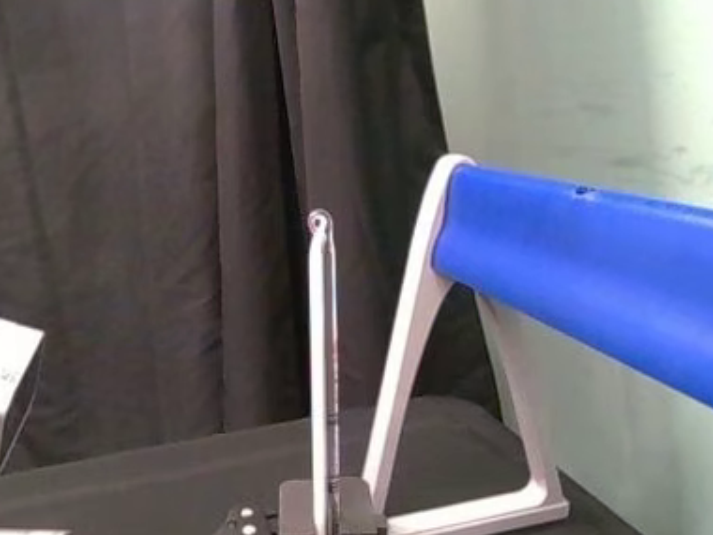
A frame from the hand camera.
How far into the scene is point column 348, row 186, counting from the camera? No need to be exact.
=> about 90 cm
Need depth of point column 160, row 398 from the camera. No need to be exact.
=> about 117 cm
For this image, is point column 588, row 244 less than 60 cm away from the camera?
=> yes
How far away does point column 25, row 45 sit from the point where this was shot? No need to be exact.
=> about 109 cm
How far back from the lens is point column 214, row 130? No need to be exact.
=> about 105 cm
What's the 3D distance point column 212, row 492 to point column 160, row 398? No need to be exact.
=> about 57 cm
